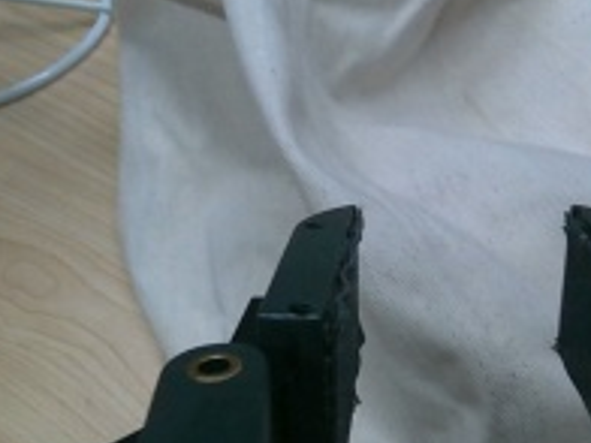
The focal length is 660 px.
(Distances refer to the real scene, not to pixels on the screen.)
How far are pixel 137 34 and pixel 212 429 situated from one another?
0.197 metres

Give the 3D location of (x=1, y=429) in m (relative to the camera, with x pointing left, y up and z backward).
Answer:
(0.088, -0.064, -0.219)

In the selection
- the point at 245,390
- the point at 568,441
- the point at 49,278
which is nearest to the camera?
the point at 245,390

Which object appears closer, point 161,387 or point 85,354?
point 161,387

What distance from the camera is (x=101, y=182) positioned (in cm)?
27.9

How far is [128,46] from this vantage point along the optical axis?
0.783 feet

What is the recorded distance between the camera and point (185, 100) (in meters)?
0.230

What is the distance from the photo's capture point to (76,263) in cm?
25.5

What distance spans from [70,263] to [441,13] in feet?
0.534

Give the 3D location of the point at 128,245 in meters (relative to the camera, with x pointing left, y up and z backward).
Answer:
(0.056, -0.008, -0.238)

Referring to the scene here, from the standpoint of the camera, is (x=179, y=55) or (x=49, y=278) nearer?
(x=179, y=55)

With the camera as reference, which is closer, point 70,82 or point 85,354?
point 85,354

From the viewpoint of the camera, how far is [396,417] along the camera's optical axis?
0.547 ft

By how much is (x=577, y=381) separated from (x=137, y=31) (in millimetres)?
192

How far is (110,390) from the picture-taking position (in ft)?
0.720

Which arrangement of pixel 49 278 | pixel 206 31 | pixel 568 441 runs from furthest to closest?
pixel 49 278, pixel 206 31, pixel 568 441

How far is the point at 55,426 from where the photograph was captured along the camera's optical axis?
21.5 cm

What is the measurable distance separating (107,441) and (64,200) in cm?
10.6

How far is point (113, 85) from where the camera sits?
0.319m

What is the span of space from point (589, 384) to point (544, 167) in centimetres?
12.5

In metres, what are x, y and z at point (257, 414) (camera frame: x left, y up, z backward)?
(0.003, -0.018, -0.063)

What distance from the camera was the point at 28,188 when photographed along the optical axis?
0.934ft
